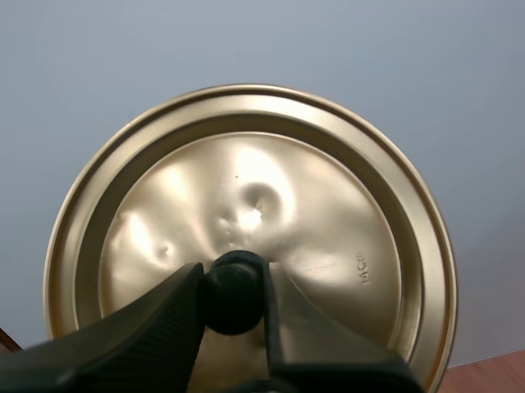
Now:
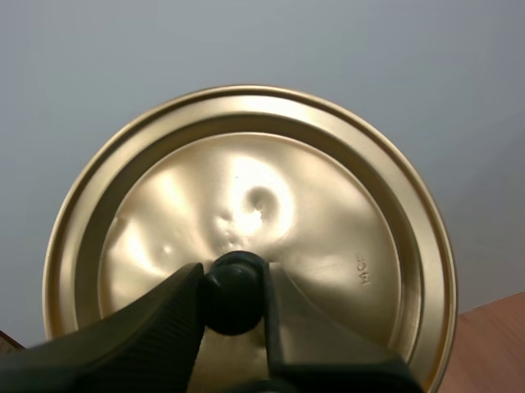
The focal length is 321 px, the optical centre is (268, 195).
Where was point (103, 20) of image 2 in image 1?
[146, 54]
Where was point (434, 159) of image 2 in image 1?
[452, 202]
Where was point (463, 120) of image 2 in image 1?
[483, 166]
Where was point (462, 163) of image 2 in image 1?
[480, 207]
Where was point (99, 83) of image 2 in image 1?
[136, 109]
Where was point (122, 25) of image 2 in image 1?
[163, 59]
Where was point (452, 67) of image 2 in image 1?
[473, 115]
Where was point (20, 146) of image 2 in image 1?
[56, 162]
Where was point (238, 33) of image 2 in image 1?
[269, 72]
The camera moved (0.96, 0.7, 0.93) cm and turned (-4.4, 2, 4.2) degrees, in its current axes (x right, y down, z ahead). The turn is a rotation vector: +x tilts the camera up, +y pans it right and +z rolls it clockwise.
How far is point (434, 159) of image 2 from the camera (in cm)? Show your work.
In image 1: (452, 202)
Lens distortion: small
Corrected for the turn = (452, 202) rotated by (4.4, -2, -4.2) degrees = (437, 165)
Disparity in y = 165 − 159 = 6 px, too small to triangulate
Depth ≈ 41.8 cm
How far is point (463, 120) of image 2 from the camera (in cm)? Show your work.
In image 1: (483, 166)
Lens distortion: small
Corrected for the turn = (483, 166) rotated by (4.4, -2, -4.2) degrees = (466, 127)
Disparity in y = 127 − 120 = 7 px, too small to triangulate
Depth ≈ 39.8 cm
